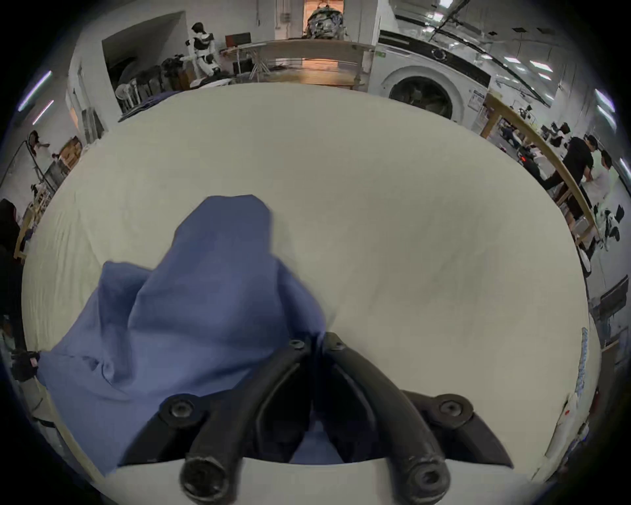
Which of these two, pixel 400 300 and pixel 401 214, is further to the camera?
pixel 401 214

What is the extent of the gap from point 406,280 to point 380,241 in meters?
0.037

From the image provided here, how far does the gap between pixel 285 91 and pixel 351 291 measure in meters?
0.502

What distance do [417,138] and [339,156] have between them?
0.177 metres

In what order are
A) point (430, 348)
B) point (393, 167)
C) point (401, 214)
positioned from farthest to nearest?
point (393, 167) → point (401, 214) → point (430, 348)

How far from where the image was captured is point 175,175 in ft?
0.596

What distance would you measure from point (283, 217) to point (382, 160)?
0.476 feet

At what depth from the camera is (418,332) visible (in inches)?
4.46

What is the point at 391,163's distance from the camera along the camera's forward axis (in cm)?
20.0

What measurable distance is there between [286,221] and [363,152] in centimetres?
14.2

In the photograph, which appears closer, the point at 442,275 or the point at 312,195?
the point at 442,275

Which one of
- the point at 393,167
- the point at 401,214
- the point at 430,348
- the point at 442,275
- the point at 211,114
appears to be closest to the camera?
the point at 430,348

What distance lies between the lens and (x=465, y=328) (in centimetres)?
11.1

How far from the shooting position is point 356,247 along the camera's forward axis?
0.469 ft

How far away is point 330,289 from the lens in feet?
0.410

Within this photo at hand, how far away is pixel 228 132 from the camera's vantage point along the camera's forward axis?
22.9cm

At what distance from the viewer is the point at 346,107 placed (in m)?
0.301

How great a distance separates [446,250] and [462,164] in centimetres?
21.0

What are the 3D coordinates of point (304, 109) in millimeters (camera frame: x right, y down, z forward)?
(-19, -264, 280)

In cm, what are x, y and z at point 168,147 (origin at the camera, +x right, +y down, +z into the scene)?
(-25.1, -17.9, 21.9)

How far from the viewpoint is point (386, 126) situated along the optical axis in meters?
0.260

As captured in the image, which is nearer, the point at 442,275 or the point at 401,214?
the point at 442,275

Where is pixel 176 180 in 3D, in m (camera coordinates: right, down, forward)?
(-0.170, -0.088, 0.177)
